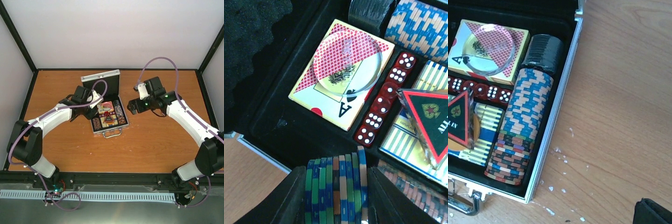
The case at pixel 554,109 from the desk at pixel 639,100, distance (cm)? Just the number.
9.6
Need depth of the case at pixel 554,109 from the camera. Use cm. Just the number.
24.9
What distance is pixel 669,72 from the camera at (cm)? Just the number.
28.1
What is the direct line distance between pixel 501,35 and pixel 669,72 (cm)? Just the number.
19.1
I want to know how far the desk at pixel 639,100 is from the camera. Use cm. Just the number.
27.6
Tell me how far into the scene pixel 665,216 sits, measured from the camera. Use cm. Just the number.
7.8
Taking depth into account, what's the distance between pixel 619,68 and pixel 665,216 (cm)? Just the number.
22.7
i need the depth for pixel 658,189
Use cm. Just the number.
25.3
